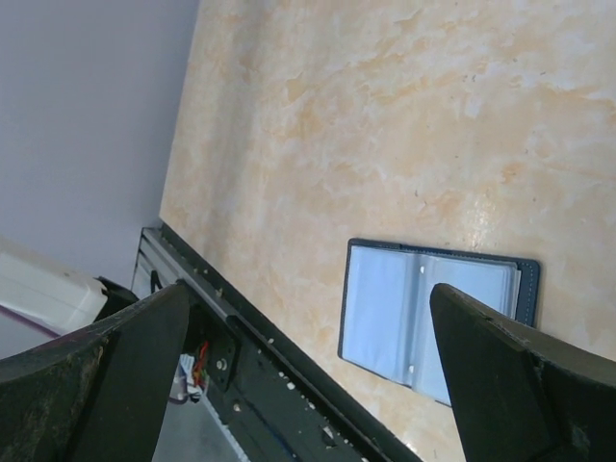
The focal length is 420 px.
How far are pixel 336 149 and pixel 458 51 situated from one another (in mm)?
134

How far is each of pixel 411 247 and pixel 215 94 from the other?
413 mm

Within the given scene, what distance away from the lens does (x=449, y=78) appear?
0.975 feet

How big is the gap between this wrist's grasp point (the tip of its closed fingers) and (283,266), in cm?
29.1

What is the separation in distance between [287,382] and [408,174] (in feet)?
0.792

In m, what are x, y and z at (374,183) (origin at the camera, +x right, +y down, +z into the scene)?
(0.056, -0.040, 0.345)

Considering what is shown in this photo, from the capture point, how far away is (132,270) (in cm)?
80.9

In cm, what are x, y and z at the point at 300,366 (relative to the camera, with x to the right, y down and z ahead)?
(-0.7, 13.3, 41.0)

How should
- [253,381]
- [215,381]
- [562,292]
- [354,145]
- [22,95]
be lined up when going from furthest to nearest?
[22,95] > [215,381] > [253,381] > [354,145] > [562,292]

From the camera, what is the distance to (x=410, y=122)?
321 millimetres

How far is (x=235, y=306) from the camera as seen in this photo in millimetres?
521

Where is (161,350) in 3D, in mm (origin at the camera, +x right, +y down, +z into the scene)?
(-43, 35, 122)

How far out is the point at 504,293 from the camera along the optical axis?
0.246 meters

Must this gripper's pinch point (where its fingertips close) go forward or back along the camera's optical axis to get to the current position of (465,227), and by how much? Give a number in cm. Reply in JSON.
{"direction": "forward", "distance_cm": 13.0}

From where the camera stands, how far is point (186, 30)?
0.727 metres

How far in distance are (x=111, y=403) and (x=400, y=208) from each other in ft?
0.865

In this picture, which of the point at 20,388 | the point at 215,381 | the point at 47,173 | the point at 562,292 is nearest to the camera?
the point at 20,388

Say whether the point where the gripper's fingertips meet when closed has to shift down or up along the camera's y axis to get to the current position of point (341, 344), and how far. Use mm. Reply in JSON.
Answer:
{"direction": "down", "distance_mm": 75}

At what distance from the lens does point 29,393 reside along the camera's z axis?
0.067 m

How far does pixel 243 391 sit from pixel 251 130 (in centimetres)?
30.8

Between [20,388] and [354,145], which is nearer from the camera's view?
[20,388]

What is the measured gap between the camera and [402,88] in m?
0.330

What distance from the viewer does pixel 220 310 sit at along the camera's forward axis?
1.752 feet

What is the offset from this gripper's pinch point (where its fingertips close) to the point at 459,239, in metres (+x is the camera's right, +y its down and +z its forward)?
(0.103, -0.016, 0.132)

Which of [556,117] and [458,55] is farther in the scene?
[458,55]

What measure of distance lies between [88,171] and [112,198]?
0.199 ft

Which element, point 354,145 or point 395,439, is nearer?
point 395,439
